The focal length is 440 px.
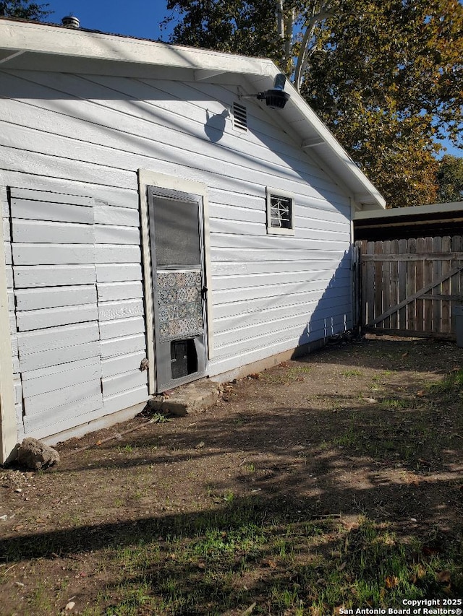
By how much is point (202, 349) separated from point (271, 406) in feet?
4.01

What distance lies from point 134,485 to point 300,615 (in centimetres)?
177

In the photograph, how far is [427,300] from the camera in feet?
32.1

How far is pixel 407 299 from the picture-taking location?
10016 millimetres

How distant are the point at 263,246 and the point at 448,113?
14.8 metres

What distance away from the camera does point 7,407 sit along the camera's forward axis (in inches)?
146

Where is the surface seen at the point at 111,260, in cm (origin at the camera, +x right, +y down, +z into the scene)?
(-129, -51, 474)

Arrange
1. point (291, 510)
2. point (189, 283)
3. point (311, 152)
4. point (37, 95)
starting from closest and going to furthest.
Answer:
point (291, 510)
point (37, 95)
point (189, 283)
point (311, 152)

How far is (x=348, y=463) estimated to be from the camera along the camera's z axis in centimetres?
379

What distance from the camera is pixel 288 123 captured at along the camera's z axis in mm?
7992

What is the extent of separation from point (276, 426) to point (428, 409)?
1.86 metres

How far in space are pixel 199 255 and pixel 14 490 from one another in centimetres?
355

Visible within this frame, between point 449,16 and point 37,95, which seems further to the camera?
point 449,16

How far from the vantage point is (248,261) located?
7.12m

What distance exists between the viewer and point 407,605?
2109mm

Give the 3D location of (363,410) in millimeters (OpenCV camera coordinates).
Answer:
(1571, 1222, 5254)

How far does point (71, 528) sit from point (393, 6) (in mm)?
18544

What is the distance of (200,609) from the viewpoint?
2.12 meters

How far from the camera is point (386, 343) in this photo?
979cm

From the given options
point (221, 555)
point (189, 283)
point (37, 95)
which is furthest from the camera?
point (189, 283)

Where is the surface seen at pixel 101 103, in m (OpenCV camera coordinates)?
(-1.37, -2.16, 4.66)

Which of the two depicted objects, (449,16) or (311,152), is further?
(449,16)

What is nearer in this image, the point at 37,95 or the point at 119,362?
the point at 37,95
